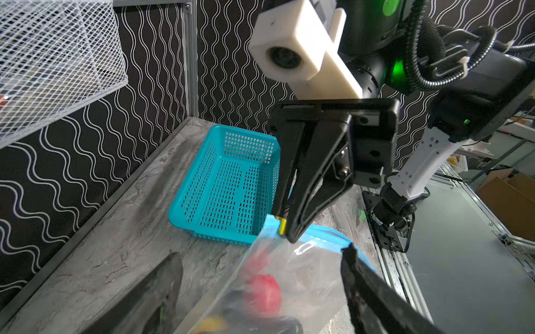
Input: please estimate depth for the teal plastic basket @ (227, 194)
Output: 55.7 centimetres
